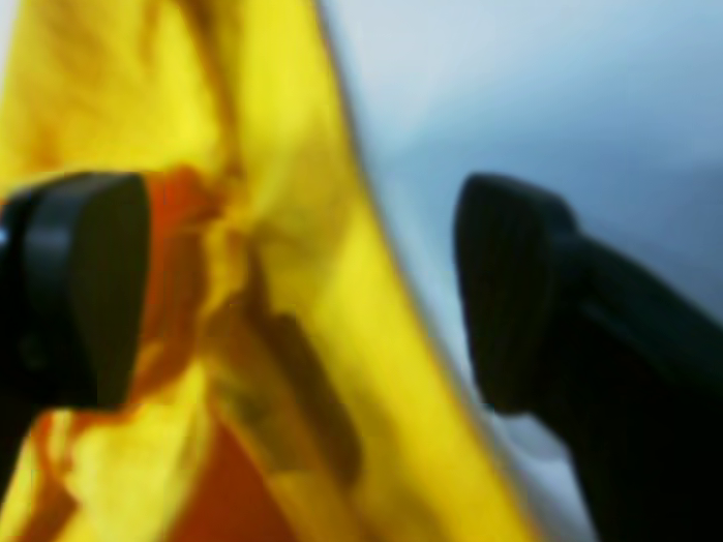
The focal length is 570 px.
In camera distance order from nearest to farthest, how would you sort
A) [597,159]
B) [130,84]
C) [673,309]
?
[673,309]
[597,159]
[130,84]

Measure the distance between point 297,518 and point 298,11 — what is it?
5.01 inches

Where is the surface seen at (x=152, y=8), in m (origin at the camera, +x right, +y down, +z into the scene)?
(-0.061, -0.076, 0.156)

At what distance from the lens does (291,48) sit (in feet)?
0.48

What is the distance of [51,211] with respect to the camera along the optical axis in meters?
0.07

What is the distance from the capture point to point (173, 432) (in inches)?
5.66

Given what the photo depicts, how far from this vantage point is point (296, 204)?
0.486 ft

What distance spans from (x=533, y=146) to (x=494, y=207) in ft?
0.13

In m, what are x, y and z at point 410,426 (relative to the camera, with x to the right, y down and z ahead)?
(0.011, 0.036, 0.135)

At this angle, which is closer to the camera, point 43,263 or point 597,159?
point 43,263

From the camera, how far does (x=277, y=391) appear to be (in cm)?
14.3

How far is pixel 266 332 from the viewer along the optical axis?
14.8cm

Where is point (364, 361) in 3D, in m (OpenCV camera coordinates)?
(0.000, 0.022, 0.140)

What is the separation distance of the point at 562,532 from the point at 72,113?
0.18m

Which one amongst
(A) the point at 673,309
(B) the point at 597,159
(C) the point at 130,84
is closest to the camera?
(A) the point at 673,309

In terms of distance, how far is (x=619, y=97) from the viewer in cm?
11.2

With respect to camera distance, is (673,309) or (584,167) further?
(584,167)

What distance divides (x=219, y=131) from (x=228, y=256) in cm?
3.6

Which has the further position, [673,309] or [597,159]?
[597,159]

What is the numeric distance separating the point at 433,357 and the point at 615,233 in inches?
1.79

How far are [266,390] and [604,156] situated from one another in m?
0.09

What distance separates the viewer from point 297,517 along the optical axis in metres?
0.14

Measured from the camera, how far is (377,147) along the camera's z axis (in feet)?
0.46
